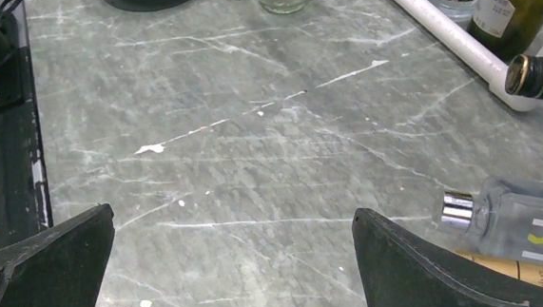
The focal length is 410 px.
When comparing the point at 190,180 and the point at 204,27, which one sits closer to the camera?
the point at 190,180

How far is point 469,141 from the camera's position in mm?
456

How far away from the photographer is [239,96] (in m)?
0.507

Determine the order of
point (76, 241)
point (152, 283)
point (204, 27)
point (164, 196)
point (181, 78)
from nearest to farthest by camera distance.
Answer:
1. point (76, 241)
2. point (152, 283)
3. point (164, 196)
4. point (181, 78)
5. point (204, 27)

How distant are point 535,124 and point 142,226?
0.435 metres

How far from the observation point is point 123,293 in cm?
37.4

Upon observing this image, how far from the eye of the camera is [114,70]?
1.784 ft

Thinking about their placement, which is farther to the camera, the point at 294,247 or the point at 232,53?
the point at 232,53

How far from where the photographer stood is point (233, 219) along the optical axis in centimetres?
41.3

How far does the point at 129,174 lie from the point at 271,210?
16.4 cm

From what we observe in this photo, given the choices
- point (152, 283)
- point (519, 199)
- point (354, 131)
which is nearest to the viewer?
point (519, 199)

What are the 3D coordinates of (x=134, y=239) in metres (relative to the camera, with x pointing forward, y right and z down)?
(0.404, -0.138, 0.087)

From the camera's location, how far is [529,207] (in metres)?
0.297

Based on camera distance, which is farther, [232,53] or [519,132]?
[232,53]

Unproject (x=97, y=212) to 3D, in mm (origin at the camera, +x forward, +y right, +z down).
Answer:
(133, -58, 20)

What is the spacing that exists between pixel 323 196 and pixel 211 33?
0.293 m

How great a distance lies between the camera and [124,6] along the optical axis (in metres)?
0.619

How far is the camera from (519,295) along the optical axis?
73 mm

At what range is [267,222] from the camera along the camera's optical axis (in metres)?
0.409

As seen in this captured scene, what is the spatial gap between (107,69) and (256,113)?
0.721 ft

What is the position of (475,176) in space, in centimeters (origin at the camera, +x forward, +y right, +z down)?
(43.1, 20.7, 2.3)

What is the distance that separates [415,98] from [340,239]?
0.202 m

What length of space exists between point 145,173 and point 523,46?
455mm
